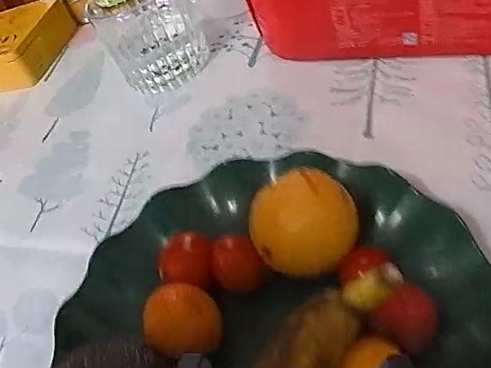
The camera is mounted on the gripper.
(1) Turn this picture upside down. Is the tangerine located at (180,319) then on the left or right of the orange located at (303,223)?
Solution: right
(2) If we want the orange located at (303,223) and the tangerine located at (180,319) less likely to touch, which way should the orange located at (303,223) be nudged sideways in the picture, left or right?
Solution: right
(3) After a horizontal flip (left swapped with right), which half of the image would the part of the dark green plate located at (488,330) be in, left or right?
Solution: left
